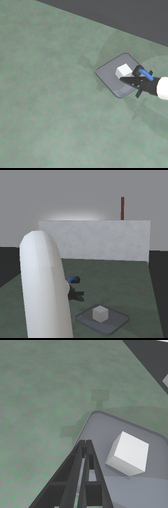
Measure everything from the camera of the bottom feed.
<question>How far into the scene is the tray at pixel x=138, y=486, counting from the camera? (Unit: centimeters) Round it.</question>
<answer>That's 17 cm.</answer>
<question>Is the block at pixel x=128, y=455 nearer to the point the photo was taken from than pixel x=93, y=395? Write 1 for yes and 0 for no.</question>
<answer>1</answer>
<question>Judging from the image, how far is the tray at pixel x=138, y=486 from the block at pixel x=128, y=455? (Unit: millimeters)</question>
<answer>Best guess: 71 mm.</answer>
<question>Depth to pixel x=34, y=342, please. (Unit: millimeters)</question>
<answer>Approximately 446 mm.</answer>
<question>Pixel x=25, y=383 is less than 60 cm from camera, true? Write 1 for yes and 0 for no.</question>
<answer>1</answer>
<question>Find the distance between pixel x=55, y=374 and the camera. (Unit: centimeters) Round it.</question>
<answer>I'd say 34 cm.</answer>
